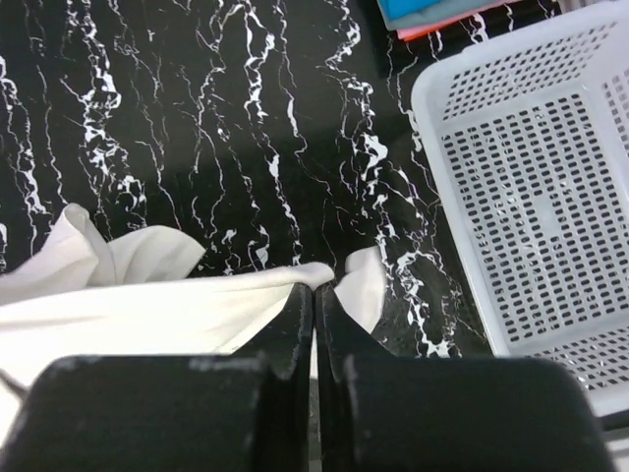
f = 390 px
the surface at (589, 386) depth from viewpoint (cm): 36.0
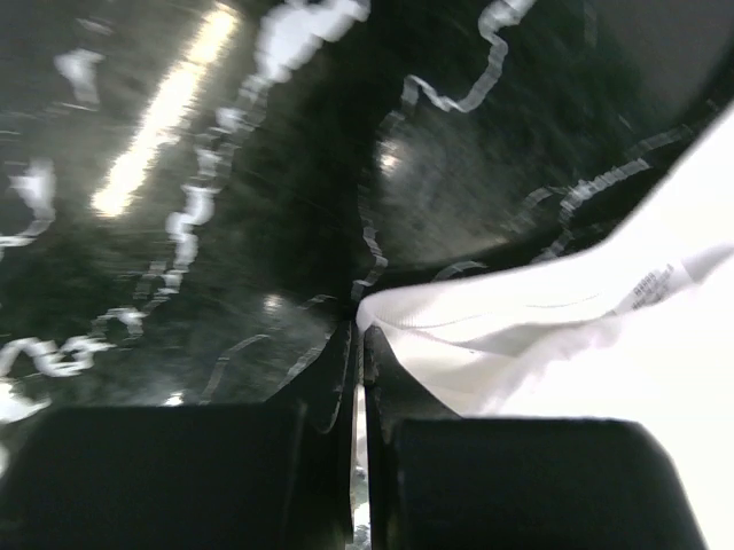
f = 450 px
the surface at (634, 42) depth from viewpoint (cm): 11.9
